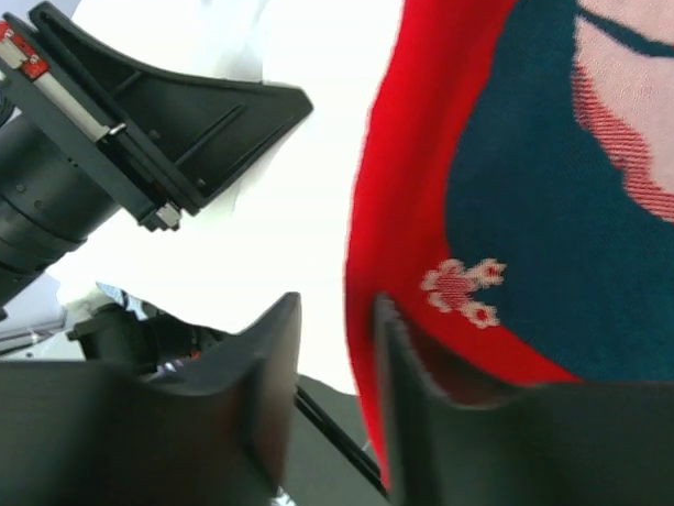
Q1. Give the depth of point (105,138) relative to the camera.
1) 18.0 centimetres
2) 26.7 centimetres
A1. 1

Q2. For this photo, is point (113,201) or point (284,37) closer to the camera?
1) point (113,201)
2) point (284,37)
A2. 1

Q3. which one is more distant point (17,287) or point (472,83)
1) point (472,83)
2) point (17,287)
A3. 2

Q4. What's the depth to point (183,425)?
1) 17.2 centimetres
2) 11.1 centimetres
3) 7.1 centimetres
4) 4.6 centimetres
A4. 4

Q5. Check: point (604,257) nearer than 8.4 centimetres to camera?
1) No
2) Yes
A5. 1

